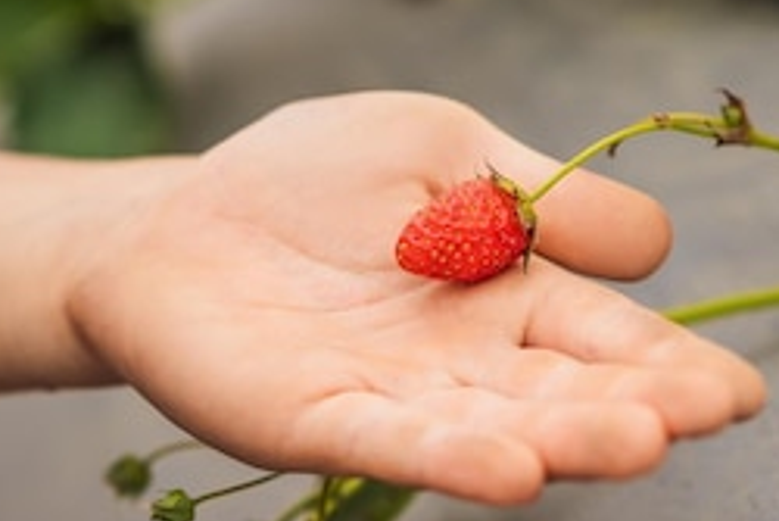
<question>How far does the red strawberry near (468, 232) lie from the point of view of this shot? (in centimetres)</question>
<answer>54.0</answer>
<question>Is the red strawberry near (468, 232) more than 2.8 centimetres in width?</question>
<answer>No.</answer>
